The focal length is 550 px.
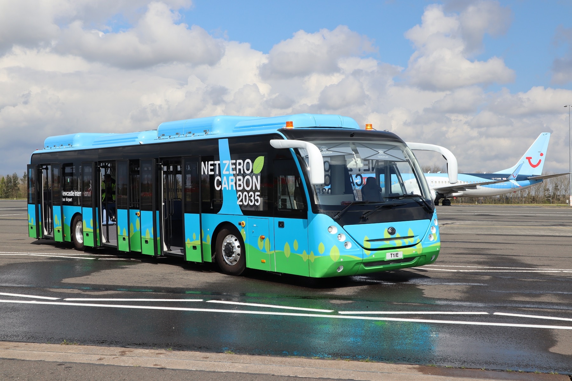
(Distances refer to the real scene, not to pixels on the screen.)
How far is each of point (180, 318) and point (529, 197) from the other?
7608cm

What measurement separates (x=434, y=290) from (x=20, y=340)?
20.6 ft

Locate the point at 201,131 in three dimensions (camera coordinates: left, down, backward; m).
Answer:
(1.81, -1.26, -11.80)

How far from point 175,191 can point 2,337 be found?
5971 millimetres

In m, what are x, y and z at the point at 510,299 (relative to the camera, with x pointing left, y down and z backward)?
(-3.49, 1.69, -8.52)

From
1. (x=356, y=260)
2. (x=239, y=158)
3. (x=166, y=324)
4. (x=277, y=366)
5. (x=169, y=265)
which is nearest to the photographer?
(x=277, y=366)

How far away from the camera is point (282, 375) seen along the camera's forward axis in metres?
5.05

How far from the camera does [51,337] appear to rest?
6555 millimetres

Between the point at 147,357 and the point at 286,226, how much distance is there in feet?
13.8

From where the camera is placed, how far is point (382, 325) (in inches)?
273

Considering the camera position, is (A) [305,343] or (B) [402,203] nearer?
(A) [305,343]

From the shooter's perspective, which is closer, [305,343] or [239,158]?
[305,343]

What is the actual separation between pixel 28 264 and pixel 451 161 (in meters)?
9.93

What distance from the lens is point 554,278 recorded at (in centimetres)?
1052

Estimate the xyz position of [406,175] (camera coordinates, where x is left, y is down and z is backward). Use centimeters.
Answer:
(-217, -28, -988)

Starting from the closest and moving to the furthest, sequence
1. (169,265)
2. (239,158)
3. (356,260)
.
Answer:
(356,260) < (239,158) < (169,265)

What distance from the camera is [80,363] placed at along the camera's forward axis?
5457 mm

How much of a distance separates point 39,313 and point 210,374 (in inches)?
155

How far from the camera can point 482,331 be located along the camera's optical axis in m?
6.56

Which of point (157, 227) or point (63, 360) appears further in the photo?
point (157, 227)

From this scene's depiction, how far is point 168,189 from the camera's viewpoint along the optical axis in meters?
12.4

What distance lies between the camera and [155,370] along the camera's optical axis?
17.2 feet

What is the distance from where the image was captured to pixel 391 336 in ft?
21.0
